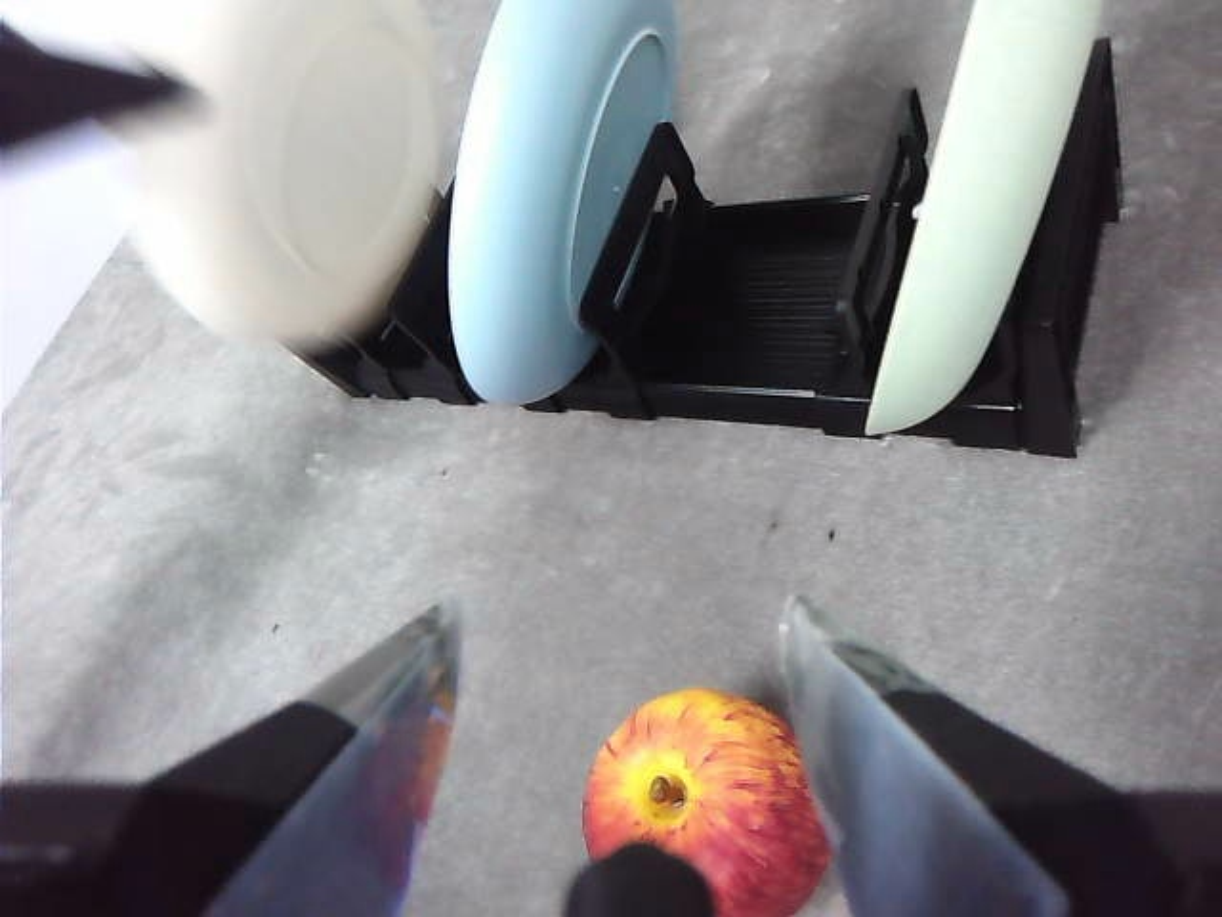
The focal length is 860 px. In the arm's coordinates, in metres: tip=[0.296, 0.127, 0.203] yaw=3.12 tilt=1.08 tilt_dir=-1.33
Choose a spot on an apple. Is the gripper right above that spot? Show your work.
Apple: at (701, 788)
Where the gripper would land: (883, 872)
Offset right in the image ≈ -0.036 m
Offset up in the image ≈ 0.013 m
Image right, in the arm's axes = (cos(yaw), sin(yaw)) = (cos(3.12), sin(3.12)) = (-1.000, 0.022)
Image up, in the arm's axes = (-sin(yaw), cos(yaw)) = (-0.022, -1.000)
Move = offset right × image right + offset up × image up = -0.036 × (-1.000, 0.022) + 0.013 × (-0.022, -1.000) = (0.036, -0.014) m
Goal = tip + move = (0.296, 0.127) + (0.036, -0.014) = (0.332, 0.113) m
Length of the move = √(0.036² + (-0.014)²) = 0.039 m
Lined up (within 0.02 m)? 0.039 ≥ 0.02, so no
